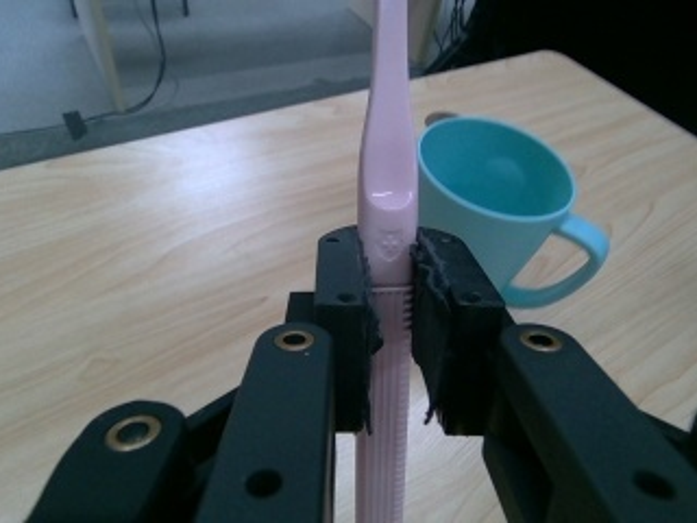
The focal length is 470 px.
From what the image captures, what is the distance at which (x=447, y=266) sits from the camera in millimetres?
88

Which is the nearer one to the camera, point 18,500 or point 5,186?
point 18,500

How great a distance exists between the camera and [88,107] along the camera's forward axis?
4.754 feet

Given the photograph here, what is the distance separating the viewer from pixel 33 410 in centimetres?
23.4

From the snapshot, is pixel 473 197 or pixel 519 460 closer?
pixel 519 460

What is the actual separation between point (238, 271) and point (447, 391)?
0.246m

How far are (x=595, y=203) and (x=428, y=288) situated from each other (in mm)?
388

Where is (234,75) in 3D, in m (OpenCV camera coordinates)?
(-0.412, -0.671, 1.692)

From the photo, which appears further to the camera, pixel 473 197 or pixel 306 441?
pixel 473 197

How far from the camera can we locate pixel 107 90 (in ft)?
4.931

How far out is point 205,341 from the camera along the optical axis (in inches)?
10.76

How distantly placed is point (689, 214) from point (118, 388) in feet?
1.561

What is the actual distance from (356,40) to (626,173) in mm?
1796

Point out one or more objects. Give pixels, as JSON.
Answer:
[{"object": "ribbed handle", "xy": [382, 360]}]

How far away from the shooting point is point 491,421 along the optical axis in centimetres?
8.0

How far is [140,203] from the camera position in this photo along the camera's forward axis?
338 millimetres

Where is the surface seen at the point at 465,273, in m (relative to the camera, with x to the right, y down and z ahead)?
(0.021, 0.002, 0.086)

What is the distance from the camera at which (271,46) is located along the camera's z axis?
6.125 ft
